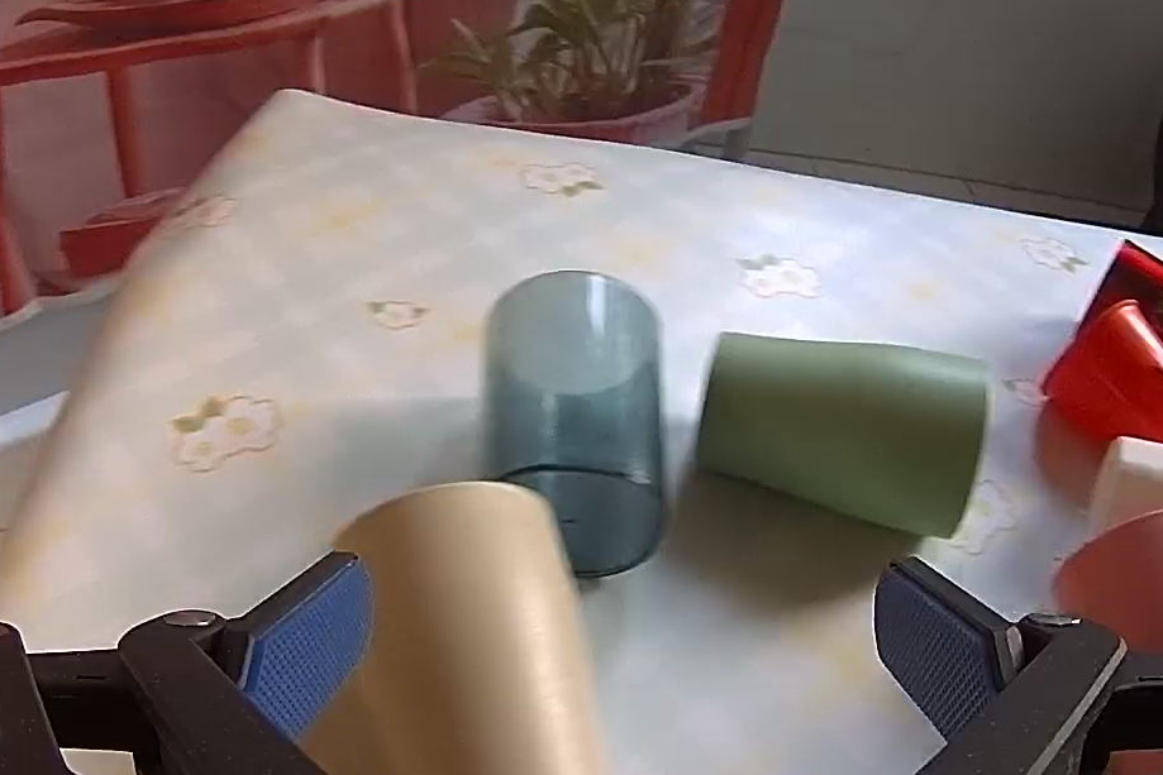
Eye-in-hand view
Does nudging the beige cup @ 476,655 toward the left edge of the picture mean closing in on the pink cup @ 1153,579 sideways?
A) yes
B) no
B) no
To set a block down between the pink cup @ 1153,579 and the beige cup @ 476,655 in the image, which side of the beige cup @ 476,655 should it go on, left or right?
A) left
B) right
B) right
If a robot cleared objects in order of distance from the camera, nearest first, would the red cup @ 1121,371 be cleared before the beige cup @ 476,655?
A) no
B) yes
A) no
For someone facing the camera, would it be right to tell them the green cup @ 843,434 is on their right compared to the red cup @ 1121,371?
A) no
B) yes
B) yes
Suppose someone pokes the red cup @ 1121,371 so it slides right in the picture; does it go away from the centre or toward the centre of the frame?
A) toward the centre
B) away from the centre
B) away from the centre
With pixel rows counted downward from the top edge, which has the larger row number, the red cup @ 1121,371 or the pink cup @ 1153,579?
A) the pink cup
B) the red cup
A) the pink cup
